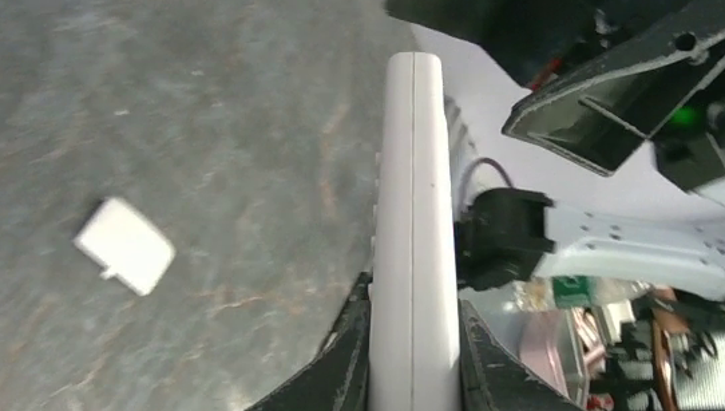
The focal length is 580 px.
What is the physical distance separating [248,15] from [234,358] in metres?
0.256

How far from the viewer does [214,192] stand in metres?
0.395

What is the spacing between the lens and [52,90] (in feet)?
1.029

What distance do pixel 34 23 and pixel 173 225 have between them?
12.5 centimetres

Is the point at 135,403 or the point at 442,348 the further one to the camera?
the point at 135,403

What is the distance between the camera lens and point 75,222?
0.309 metres

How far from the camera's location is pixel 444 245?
4.60 inches

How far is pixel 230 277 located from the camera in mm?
392

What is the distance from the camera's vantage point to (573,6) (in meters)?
0.271

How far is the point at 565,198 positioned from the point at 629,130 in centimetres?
63.8

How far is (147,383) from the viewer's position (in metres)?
0.325

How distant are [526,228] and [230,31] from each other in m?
0.293

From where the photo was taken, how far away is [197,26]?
1.352 feet

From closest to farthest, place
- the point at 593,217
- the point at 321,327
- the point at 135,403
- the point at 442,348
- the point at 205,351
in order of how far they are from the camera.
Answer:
the point at 442,348 → the point at 135,403 → the point at 205,351 → the point at 321,327 → the point at 593,217

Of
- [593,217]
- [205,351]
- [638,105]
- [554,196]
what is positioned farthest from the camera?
[554,196]

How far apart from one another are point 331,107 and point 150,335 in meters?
0.278

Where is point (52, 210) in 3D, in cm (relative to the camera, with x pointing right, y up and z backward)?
(-15.1, -0.3, -30.1)

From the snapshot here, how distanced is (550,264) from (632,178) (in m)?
0.364

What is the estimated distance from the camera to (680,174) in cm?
36.3

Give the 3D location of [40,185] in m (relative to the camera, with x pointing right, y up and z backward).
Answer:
(-0.155, 0.009, -0.298)

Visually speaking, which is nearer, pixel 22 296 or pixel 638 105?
pixel 638 105

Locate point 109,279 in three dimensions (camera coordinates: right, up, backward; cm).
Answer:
(-13.3, -3.9, -31.9)
